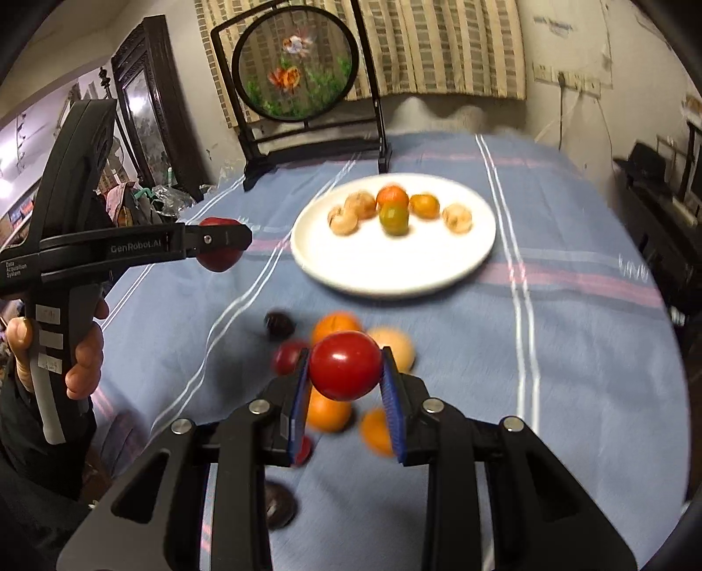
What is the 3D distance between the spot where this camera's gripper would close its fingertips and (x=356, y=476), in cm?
10.2

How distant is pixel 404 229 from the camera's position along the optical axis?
1.057ft

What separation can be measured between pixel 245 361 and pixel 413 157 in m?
0.506

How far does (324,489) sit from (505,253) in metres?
0.297

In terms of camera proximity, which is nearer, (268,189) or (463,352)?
(463,352)

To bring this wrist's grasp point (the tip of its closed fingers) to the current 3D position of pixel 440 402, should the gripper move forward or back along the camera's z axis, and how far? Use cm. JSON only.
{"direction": "back", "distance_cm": 5.4}

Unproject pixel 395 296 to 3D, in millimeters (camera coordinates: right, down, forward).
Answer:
(46, 9, 256)

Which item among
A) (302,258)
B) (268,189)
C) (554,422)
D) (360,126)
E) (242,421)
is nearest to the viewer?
(242,421)

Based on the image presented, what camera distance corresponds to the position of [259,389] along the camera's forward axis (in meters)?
0.223

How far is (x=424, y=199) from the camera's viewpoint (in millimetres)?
330

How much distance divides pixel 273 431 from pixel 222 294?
11.24 inches

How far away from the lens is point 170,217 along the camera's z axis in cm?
120.5

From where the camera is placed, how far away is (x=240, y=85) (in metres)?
0.475

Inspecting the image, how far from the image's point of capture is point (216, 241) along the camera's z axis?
15.6 centimetres

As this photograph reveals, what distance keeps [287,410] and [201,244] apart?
0.379 feet

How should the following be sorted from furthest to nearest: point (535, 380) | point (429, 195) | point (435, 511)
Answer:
point (429, 195) → point (535, 380) → point (435, 511)

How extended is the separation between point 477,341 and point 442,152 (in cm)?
46.3

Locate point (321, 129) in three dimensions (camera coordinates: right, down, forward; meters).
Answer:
(-0.059, -0.357, 0.536)

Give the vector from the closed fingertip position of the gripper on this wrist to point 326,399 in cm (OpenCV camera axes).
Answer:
(-1.6, 4.1, 4.6)

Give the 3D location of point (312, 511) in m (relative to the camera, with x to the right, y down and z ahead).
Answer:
(-0.025, 0.158, 0.140)

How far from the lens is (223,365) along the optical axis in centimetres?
24.8

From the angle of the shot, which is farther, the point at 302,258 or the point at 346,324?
the point at 302,258

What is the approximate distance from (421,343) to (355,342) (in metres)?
0.138

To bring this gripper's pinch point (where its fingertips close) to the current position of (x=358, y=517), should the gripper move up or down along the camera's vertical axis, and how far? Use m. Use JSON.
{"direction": "down", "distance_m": 0.120}

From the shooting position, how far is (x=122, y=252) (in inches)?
3.49

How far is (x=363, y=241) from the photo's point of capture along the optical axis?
34.2 centimetres

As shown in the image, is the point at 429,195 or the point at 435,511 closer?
the point at 435,511
